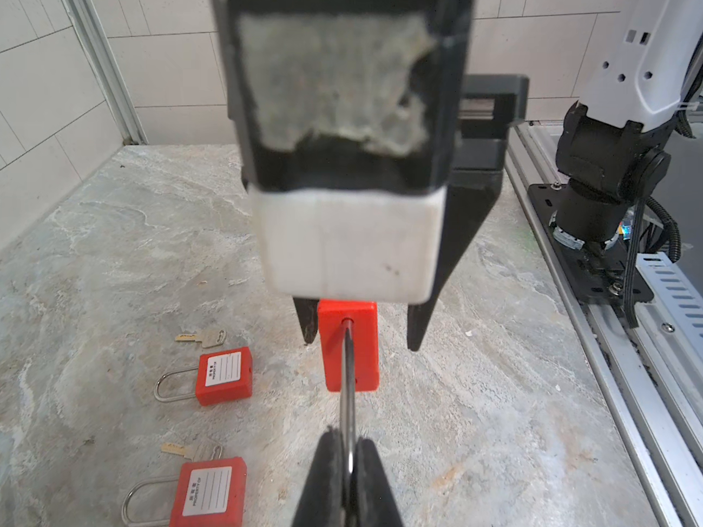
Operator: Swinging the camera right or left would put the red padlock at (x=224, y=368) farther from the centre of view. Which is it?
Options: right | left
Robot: right
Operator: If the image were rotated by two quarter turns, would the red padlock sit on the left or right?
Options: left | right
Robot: right
